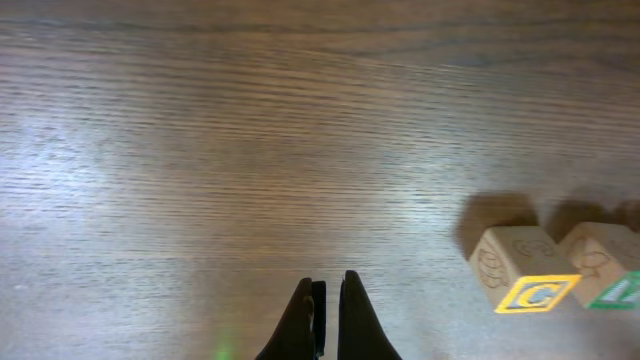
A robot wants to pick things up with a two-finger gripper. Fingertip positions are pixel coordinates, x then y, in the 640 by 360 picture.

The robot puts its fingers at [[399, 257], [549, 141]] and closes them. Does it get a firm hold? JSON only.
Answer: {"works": false, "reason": "misses"}

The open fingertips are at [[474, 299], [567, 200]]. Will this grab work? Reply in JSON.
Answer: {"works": true}

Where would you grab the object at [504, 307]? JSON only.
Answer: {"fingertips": [[458, 285], [569, 219]]}

